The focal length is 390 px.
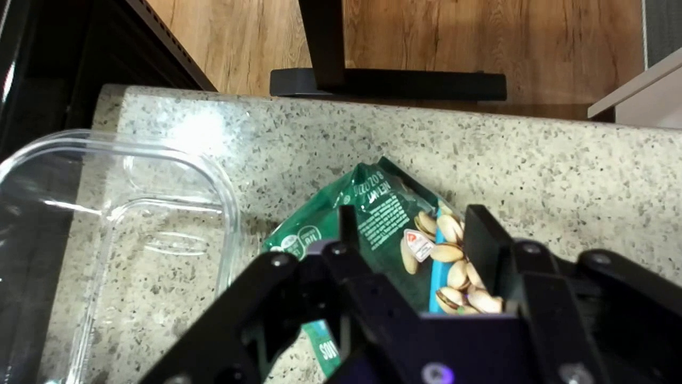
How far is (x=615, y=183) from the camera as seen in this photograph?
0.890 feet

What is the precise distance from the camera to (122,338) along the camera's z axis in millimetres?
255

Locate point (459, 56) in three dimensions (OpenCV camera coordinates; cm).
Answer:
(35.9, -42.4, 121.4)

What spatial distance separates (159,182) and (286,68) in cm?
91.6

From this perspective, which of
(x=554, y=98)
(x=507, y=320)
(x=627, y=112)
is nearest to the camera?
(x=507, y=320)

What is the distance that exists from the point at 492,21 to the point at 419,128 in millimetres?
1149

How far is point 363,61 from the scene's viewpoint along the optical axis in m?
1.216

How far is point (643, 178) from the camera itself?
0.890 feet

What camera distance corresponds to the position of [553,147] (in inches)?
10.91

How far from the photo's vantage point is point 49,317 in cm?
25.4

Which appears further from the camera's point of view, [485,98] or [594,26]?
[594,26]

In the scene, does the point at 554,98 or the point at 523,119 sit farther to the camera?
the point at 554,98

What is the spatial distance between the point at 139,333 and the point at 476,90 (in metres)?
1.070

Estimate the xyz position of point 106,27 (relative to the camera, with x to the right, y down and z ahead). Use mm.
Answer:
(-175, -122, 288)

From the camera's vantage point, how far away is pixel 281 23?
1.211 m

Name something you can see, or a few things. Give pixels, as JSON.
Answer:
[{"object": "transparent bowl", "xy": [232, 213]}]

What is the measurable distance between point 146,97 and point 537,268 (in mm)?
284

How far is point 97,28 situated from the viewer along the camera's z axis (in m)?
0.278
